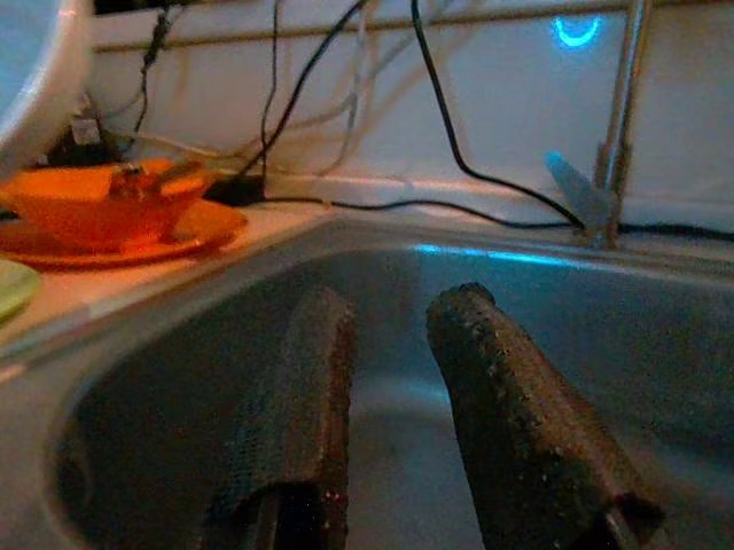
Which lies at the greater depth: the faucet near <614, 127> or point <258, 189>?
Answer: point <258, 189>
